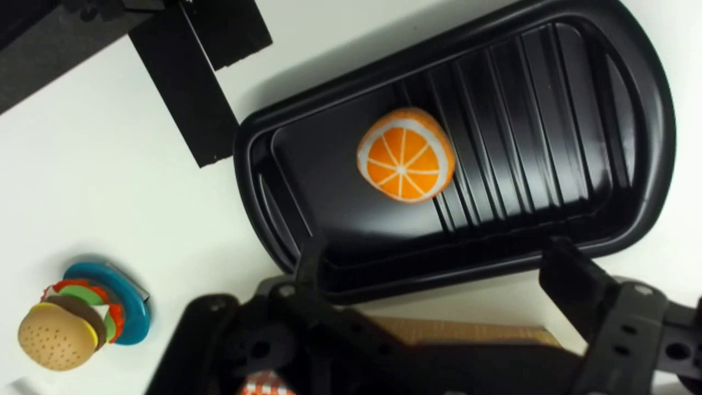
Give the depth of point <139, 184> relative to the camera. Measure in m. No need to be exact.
It's roughly 0.34 metres from the lens.
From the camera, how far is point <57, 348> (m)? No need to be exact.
0.35 metres.
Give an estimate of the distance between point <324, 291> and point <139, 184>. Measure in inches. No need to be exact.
About 7 inches, straight-line.
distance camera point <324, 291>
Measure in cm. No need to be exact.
31 centimetres or so.
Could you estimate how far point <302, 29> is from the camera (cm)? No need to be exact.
That's 26 centimetres.
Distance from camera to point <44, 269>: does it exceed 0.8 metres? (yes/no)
no
